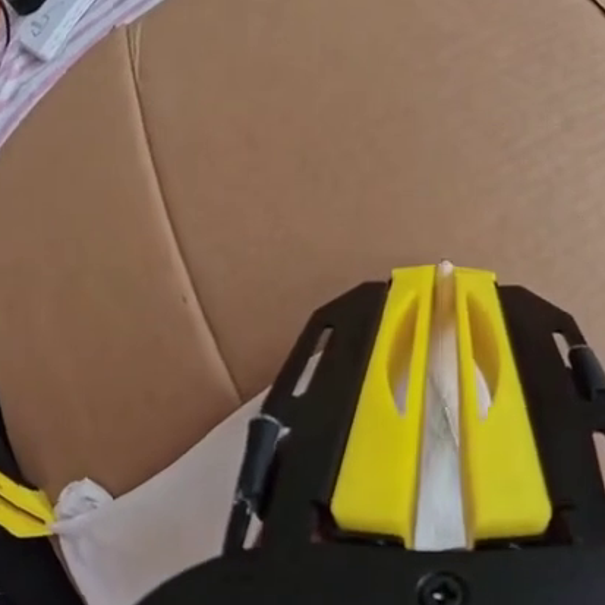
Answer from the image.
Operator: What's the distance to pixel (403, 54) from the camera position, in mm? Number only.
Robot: 262
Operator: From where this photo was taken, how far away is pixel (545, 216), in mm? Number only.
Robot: 210
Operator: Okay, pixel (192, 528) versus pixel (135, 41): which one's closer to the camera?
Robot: pixel (192, 528)
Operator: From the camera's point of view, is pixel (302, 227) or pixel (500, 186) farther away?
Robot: pixel (302, 227)
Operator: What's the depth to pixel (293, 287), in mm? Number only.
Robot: 265
